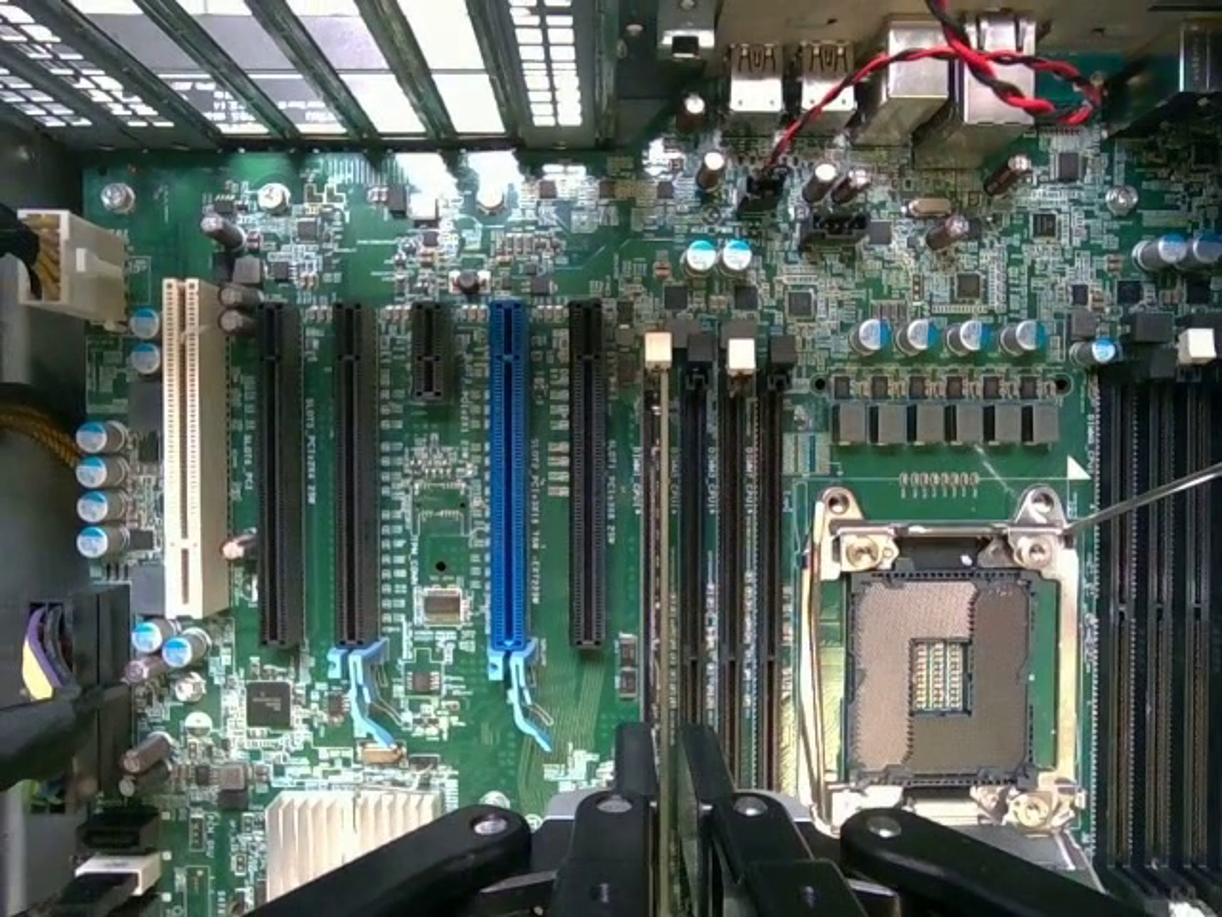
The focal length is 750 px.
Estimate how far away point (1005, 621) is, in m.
0.205
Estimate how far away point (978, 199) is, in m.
0.205
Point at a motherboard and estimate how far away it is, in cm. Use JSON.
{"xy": [503, 457], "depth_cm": 19.7}
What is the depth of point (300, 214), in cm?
20.4
